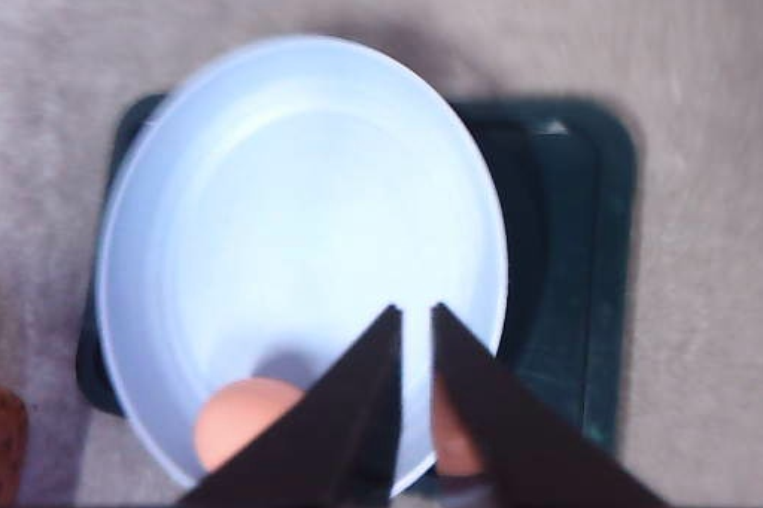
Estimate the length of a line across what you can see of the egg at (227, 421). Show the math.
Physical size ≈ 4.2 cm
Edges: (196, 448), (278, 379)
Size in the image = √((278 − 196)² + (448 − 379)²) = 107 px
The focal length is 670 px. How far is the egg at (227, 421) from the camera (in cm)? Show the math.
Distance = focal length × physical size / size in the image = 670 × 4.2 / 107 = 26.3 cm
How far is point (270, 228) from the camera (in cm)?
31.6
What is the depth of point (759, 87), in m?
0.254
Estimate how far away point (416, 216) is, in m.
0.286
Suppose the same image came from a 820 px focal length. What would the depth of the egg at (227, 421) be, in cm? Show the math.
Distance = focal length × physical size / size in the image = 820 × 4.2 / 107 = 32.2 cm
